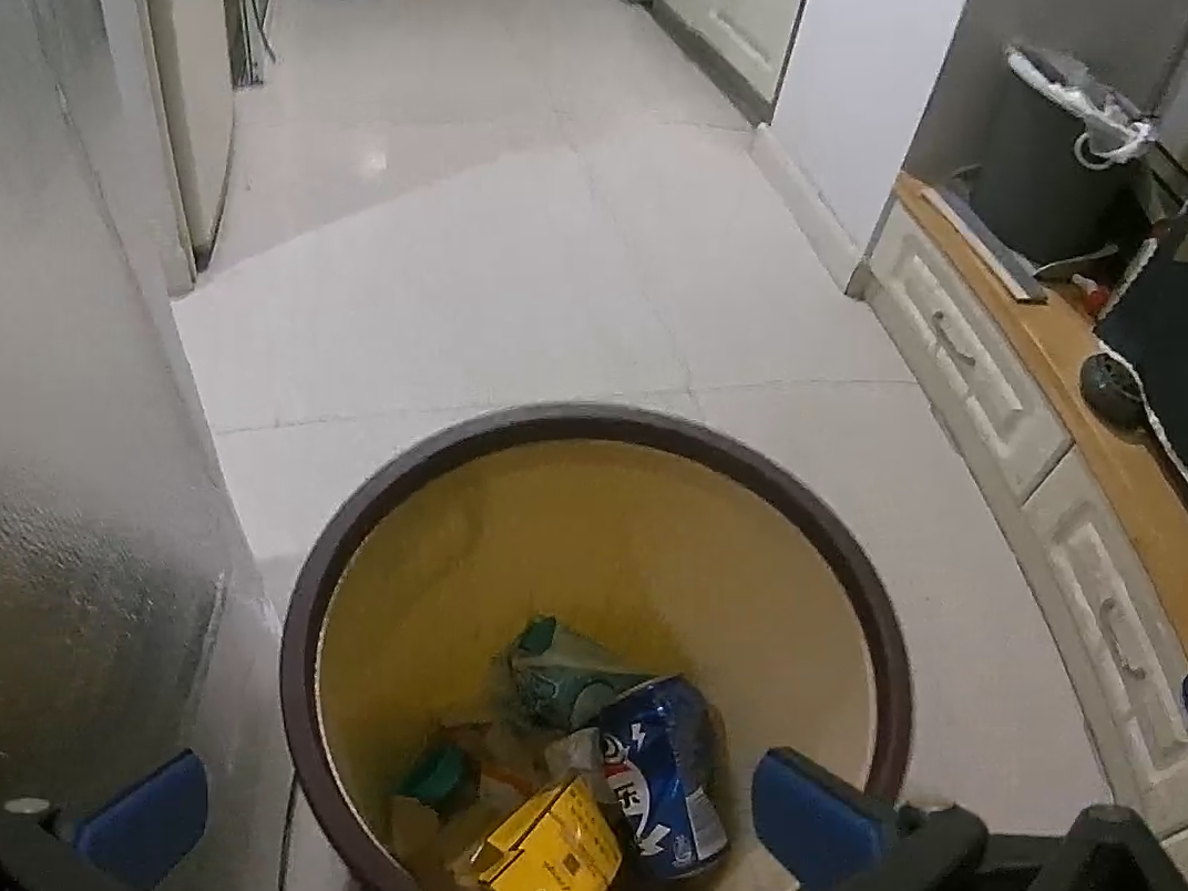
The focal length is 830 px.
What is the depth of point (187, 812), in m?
0.128
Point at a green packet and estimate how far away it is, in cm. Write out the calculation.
Location: (564, 676)
Endpoints: (543, 726), (593, 640)
Size in pixels = sqrt((593 - 543)^2 + (726 - 640)^2) = 99 px
Real size ≈ 5.8 cm
Distance from the camera = focal length * real size / size in pixels = 830 * 5.8 / 99 = 48.6 cm
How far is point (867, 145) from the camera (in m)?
1.115
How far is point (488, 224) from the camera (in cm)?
127.6
